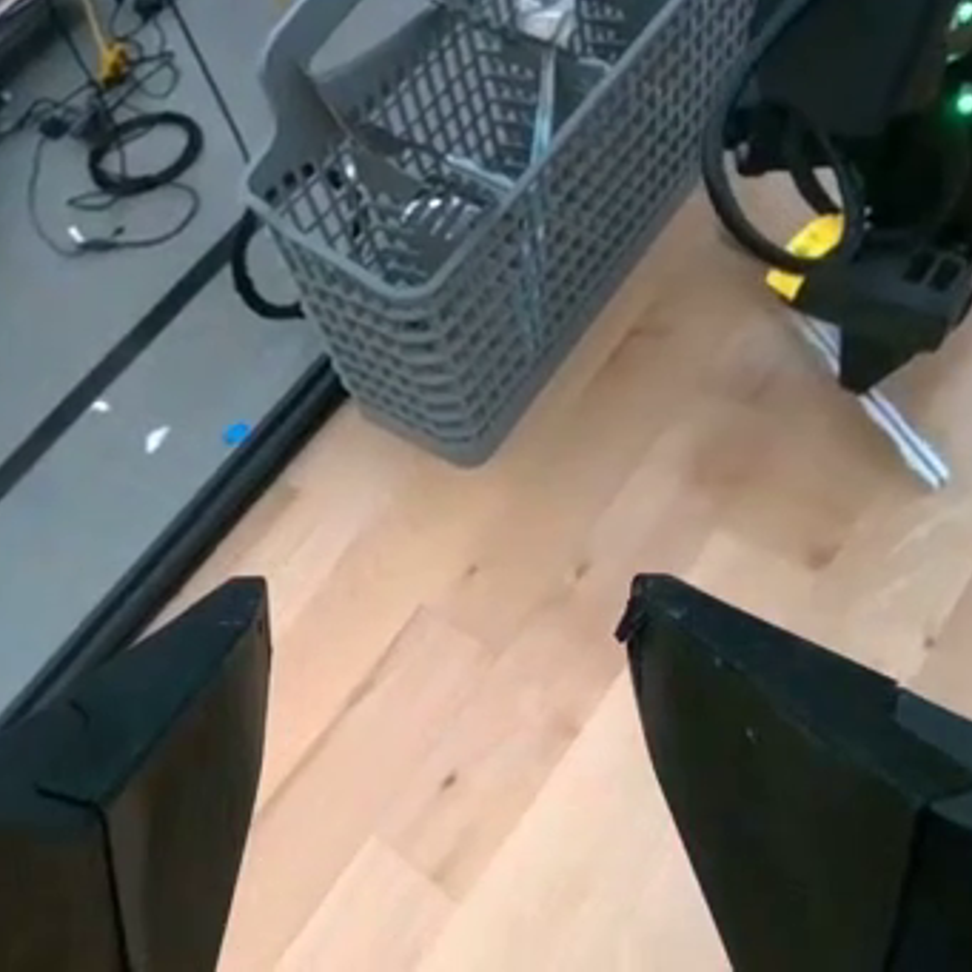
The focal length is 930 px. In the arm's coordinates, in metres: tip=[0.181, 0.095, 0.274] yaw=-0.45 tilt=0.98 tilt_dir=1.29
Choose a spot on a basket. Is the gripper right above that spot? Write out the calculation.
Basket: at (488, 263)
Where the gripper would land: (589, 953)
Gap right in the image ≈ -0.001 m
Gap up in the image ≈ 0.243 m
Image right, in the arm's axes = (cos(yaw), sin(yaw)) = (cos(-0.45), sin(-0.45)) = (0.900, -0.435)
Image up, in the arm's axes = (-sin(yaw), cos(yaw)) = (0.435, 0.900)
Move = gap right * image right + gap up * image up = -0.001 * (0.900, -0.435) + 0.243 * (0.435, 0.900) = (0.105, 0.219) m
Target = tip + move = (0.181, 0.095) + (0.105, 0.219) = (0.286, 0.314) m
Distance to move = sqrt(0.105^2 + 0.219^2) = 0.243 m
Lined up (within 0.02 m)? 0.243 >= 0.02, so no
